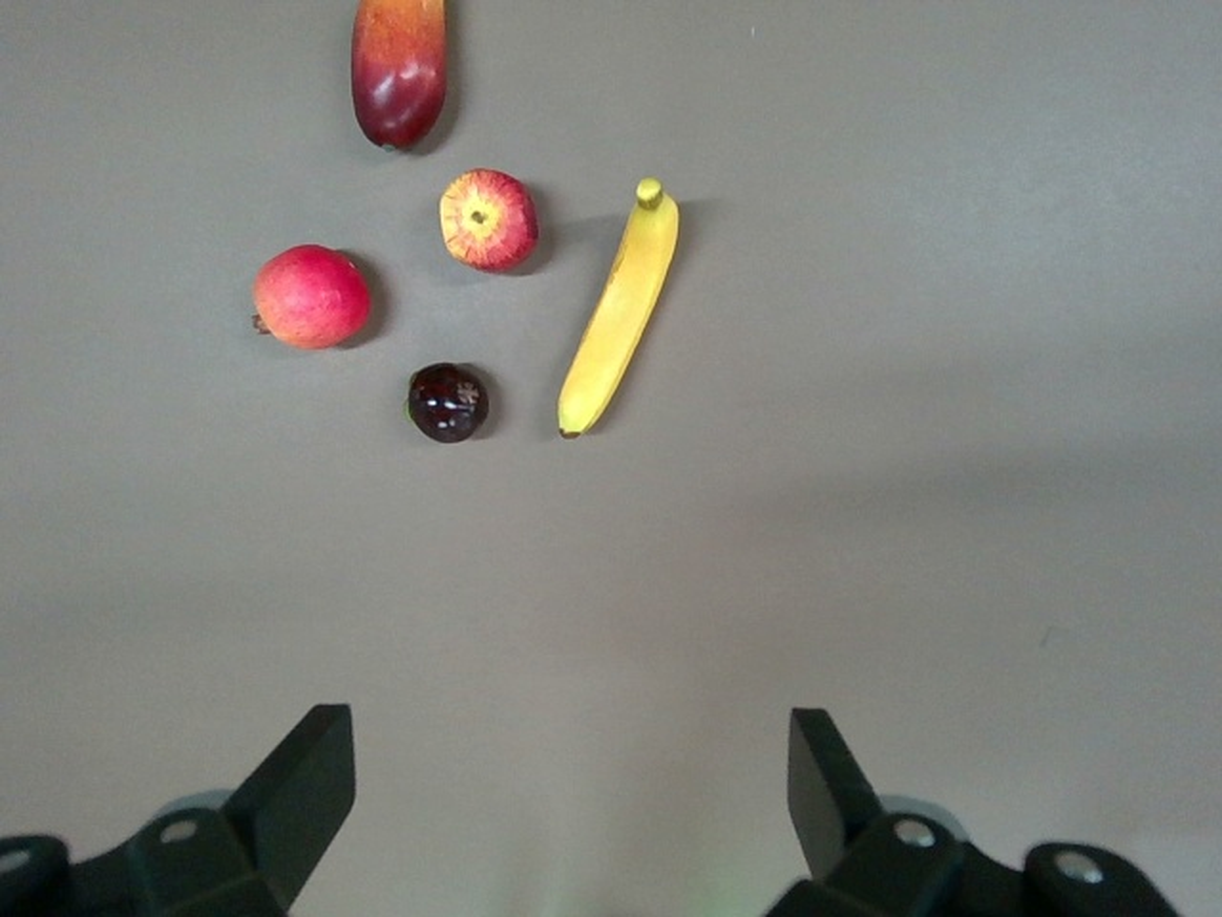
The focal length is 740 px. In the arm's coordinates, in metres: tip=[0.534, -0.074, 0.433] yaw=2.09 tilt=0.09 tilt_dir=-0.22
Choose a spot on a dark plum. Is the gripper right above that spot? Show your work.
Dark plum: pixel (447, 396)
Where the gripper would land: (637, 460)
Offset right in the picture ≈ -0.137 m
Offset up in the picture ≈ 0.056 m
Picture right, in the arm's axes = (cos(yaw), sin(yaw)) = (cos(2.09), sin(2.09)) = (-0.496, 0.868)
Picture up, in the arm's axes = (-sin(yaw), cos(yaw)) = (-0.868, -0.496)
Move = offset right × picture right + offset up × picture up = -0.137 × (-0.496, 0.868) + 0.056 × (-0.868, -0.496) = (0.019, -0.147) m
Goal = tip + move = (0.534, -0.074) + (0.019, -0.147) = (0.553, -0.221) m
Distance to move = √(0.019² + (-0.147)²) = 0.148 m
Lined up (within 0.02 m)? 0.148 ≥ 0.02, so no
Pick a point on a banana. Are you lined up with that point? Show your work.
Banana: pixel (652, 234)
Where the gripper would land: (637, 460)
Offset right in the picture ≈ 0.015 m
Offset up in the picture ≈ 0.167 m
Picture right, in the arm's axes = (cos(yaw), sin(yaw)) = (cos(2.09), sin(2.09)) = (-0.496, 0.868)
Picture up, in the arm's axes = (-sin(yaw), cos(yaw)) = (-0.868, -0.496)
Move = offset right × picture right + offset up × picture up = 0.015 × (-0.496, 0.868) + 0.167 × (-0.868, -0.496) = (-0.152, -0.070) m
Goal = tip + move = (0.534, -0.074) + (-0.152, -0.070) = (0.382, -0.144) m
Distance to move = √((-0.152)² + (-0.070)²) = 0.167 m
Lined up (within 0.02 m)? 0.167 ≥ 0.02, so no
